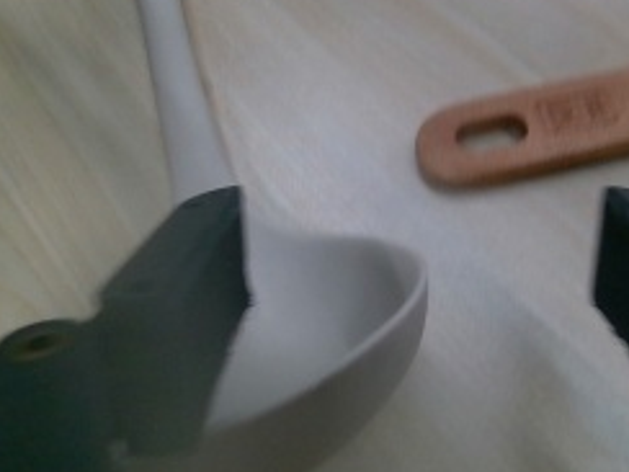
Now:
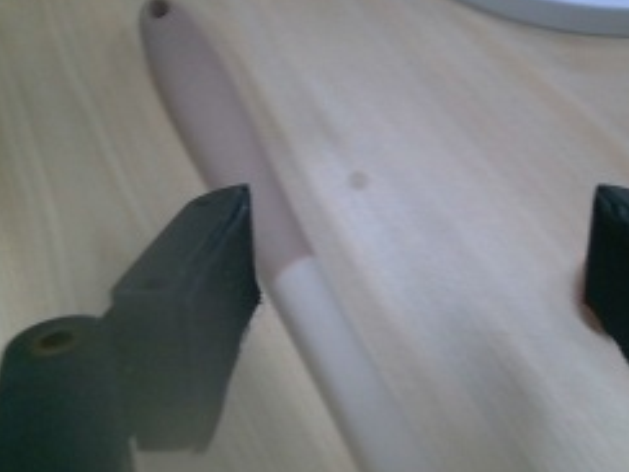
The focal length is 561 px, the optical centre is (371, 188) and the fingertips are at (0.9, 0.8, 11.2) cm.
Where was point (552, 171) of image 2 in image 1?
[403, 63]
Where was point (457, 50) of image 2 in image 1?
out of view
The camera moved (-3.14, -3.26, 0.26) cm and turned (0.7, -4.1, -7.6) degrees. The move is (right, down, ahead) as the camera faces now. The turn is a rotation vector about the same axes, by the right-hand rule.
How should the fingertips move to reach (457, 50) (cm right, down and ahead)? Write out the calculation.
In image 1: out of view, so can't triangulate
Depth by eye ≈ 19.9 cm
Right of the camera = (x - centre x) · depth / focal length = (457 - 371) · 19.9 / 561 = 3.1 cm
Down from the camera = (y - centre y) · depth / focal length = (50 - 188) · 19.9 / 561 = -4.9 cm
Offset = (right, down, depth) - fingertips = (3.1, -4.9, 19.9) - (0.9, 0.8, 11.2) = (2.2, -5.7, 8.7) cm
Is that point where the fingertips would close? no
